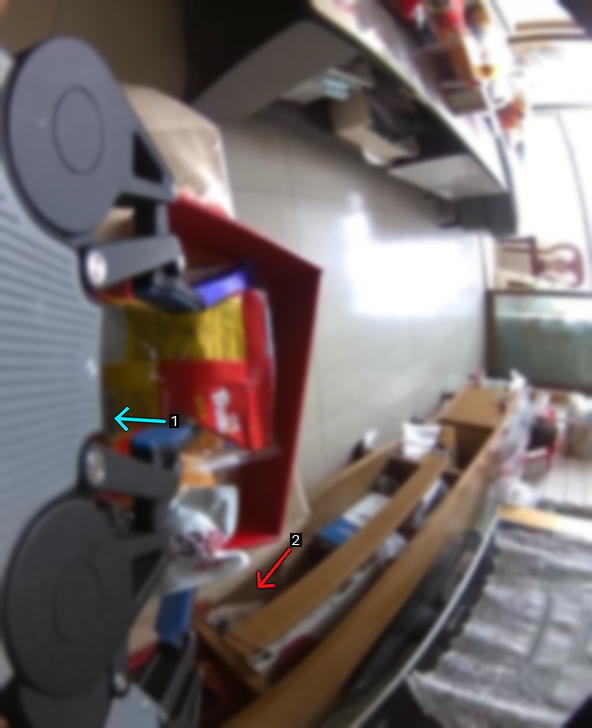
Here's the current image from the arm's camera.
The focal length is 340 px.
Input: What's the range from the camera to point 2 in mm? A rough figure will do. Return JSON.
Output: {"answer_mm": 608}
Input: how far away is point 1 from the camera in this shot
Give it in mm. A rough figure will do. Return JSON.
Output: {"answer_mm": 130}
